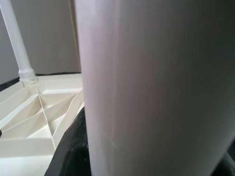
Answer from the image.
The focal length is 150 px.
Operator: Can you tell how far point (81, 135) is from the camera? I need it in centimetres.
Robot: around 7 cm
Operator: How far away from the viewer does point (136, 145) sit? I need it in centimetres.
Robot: around 7 cm
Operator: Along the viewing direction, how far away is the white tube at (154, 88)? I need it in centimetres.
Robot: around 6 cm
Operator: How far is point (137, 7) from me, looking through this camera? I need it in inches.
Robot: around 2 in
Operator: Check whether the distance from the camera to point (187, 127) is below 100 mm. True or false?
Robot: true
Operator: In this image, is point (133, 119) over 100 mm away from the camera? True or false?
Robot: false
